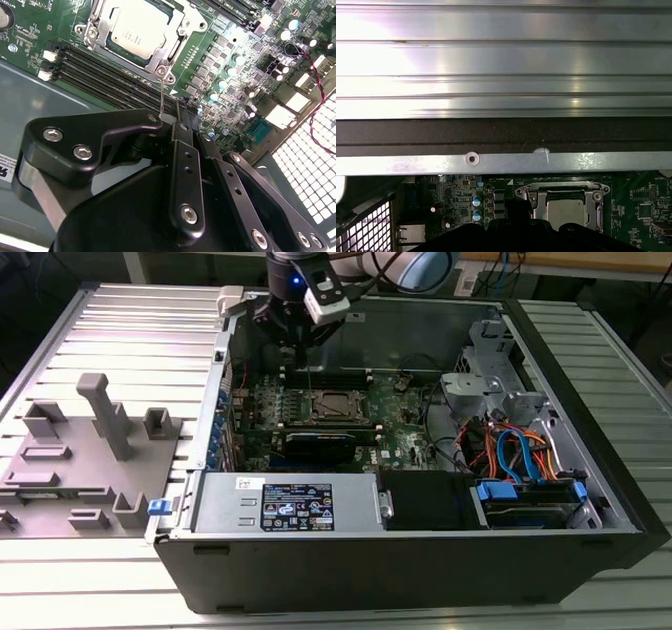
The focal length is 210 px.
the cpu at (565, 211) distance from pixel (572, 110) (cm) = 11.0
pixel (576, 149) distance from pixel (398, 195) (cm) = 18.0
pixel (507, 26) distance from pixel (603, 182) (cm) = 20.0
